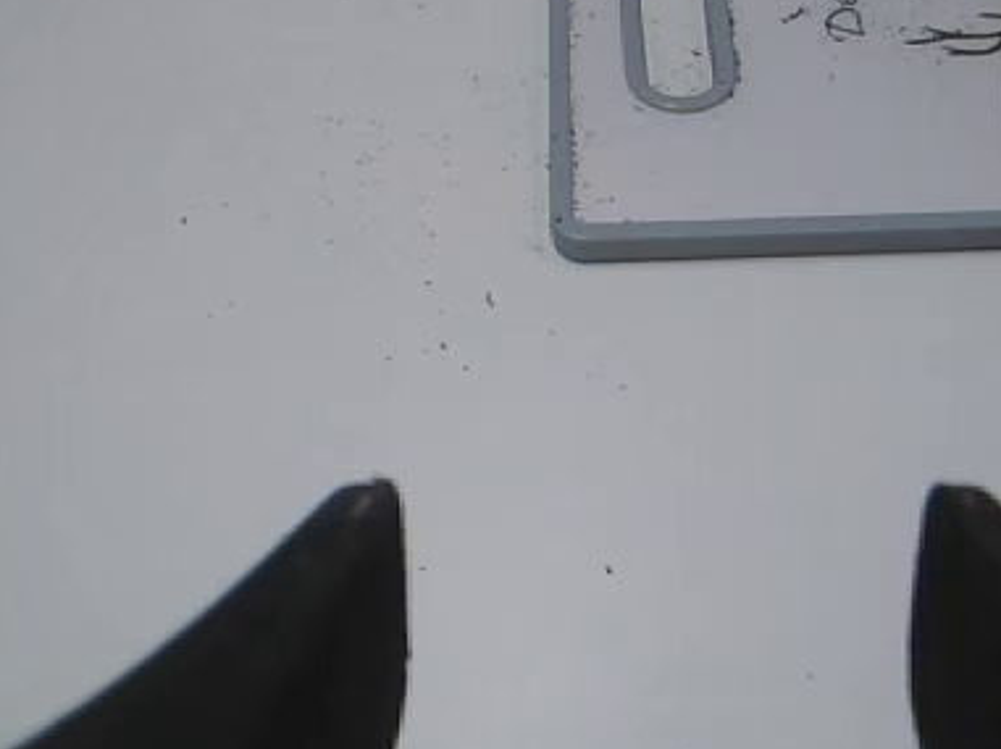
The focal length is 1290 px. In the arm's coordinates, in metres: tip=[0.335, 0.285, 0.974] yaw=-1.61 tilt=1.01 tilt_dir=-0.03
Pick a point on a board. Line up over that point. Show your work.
Board: at (568, 40)
Going straight down, the gripper lands: below the picture
Gap right in the picture ≈ -0.031 m
Gap up in the picture ≈ 0.302 m
Picture right, in the arm's axes = (cos(yaw), sin(yaw)) = (cos(-1.61), sin(-1.61)) = (-0.039, -0.999)
Picture up, in the arm's axes = (-sin(yaw), cos(yaw)) = (0.999, -0.039)
Move = gap right · picture right + gap up · picture up = -0.031 · (-0.039, -0.999) + 0.302 · (0.999, -0.039) = (0.303, 0.019) m
New position = tip + move = (0.335, 0.285) + (0.303, 0.019) = (0.638, 0.304) m
Distance to move = √(0.303² + 0.019²) = 0.304 m
Already lined up (within 0.02 m)? 0.304 ≥ 0.02, so no
